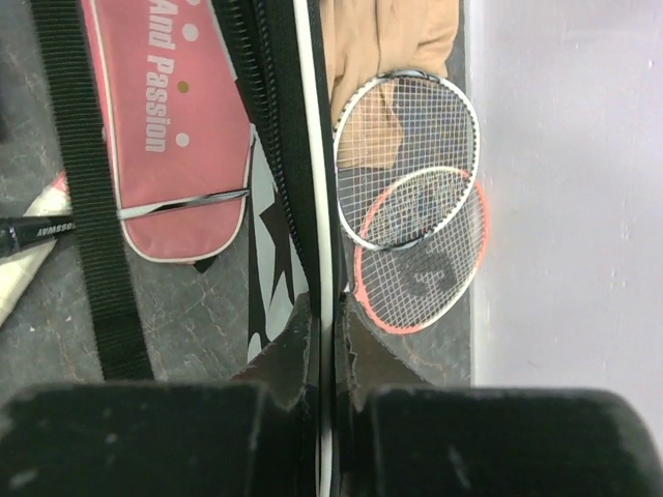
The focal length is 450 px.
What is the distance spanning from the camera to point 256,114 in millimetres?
109

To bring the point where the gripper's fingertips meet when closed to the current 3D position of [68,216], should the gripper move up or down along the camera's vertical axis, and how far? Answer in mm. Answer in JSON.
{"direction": "up", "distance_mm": 39}

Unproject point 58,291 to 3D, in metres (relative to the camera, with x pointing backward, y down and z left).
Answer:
(-0.335, 0.032, 0.205)

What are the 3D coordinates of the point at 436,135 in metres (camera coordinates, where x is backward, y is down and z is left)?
(-0.528, -0.134, -0.124)

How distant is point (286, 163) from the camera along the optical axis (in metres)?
0.109

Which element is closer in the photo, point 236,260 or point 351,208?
point 236,260

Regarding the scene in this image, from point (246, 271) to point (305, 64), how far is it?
0.341m

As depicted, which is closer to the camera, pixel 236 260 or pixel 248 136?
pixel 248 136

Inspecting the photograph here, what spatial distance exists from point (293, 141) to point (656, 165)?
491 mm

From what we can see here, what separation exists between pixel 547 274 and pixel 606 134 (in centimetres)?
18.3

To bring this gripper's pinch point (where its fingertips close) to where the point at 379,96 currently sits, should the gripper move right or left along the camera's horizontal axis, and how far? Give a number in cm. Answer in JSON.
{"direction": "right", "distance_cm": 5.0}

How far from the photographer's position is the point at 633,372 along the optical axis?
50.9 centimetres

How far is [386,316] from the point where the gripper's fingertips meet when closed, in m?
0.398

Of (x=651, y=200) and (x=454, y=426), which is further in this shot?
(x=651, y=200)

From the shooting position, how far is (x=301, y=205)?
0.364 ft

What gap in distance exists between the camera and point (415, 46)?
1.522 ft

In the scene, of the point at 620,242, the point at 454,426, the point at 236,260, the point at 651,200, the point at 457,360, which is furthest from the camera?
the point at 457,360

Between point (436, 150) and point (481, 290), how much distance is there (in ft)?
0.761

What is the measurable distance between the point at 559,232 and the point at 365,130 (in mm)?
282

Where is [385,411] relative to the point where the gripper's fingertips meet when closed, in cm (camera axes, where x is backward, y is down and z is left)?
(11.6, -0.5, -0.5)

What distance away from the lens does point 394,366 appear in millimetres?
85

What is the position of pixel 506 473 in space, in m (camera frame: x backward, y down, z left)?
(-0.030, 0.015, -0.012)

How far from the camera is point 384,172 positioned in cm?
49.4

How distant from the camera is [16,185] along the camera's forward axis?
0.311 m

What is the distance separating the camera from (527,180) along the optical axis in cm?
56.7

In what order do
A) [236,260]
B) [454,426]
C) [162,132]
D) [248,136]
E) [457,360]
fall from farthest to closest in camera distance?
[457,360] → [236,260] → [248,136] → [162,132] → [454,426]

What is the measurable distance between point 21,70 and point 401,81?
33.4 centimetres
